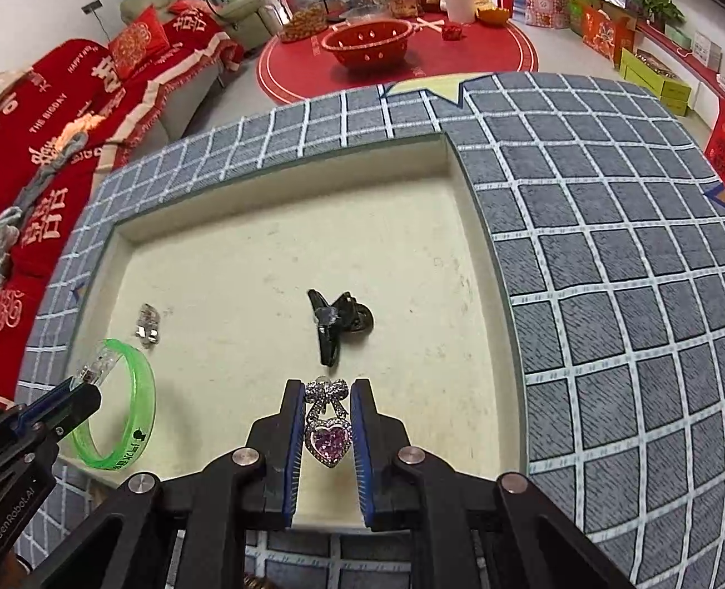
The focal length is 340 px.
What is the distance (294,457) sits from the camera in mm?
77

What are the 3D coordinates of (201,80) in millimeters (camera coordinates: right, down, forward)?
(-812, -1151, 1405)

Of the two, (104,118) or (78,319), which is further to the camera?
(104,118)

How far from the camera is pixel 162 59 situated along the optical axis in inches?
46.64

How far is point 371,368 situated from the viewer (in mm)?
169

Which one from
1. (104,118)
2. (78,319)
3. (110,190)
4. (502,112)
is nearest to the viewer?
(78,319)

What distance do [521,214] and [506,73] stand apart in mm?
201

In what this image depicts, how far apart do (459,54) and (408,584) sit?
2.522ft

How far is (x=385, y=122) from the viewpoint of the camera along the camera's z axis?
0.893 ft

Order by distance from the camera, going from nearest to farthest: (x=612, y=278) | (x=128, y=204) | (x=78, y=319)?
1. (x=612, y=278)
2. (x=78, y=319)
3. (x=128, y=204)

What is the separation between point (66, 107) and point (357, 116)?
1.817 metres

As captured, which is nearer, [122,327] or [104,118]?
[122,327]

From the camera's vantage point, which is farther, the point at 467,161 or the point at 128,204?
the point at 128,204

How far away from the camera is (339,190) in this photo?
232 millimetres

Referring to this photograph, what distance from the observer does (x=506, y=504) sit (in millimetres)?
57

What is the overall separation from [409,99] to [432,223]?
16.2cm

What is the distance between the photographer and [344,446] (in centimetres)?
11.1

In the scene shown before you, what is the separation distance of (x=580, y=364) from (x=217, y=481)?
16.8 cm

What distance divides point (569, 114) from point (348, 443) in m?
0.314

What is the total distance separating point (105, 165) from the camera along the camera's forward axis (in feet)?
2.642

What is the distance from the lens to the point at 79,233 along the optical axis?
330 millimetres

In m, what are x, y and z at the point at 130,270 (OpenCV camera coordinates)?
(-0.208, -0.024, 0.257)

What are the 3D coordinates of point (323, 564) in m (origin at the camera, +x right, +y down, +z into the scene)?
(-0.015, 0.129, 0.126)
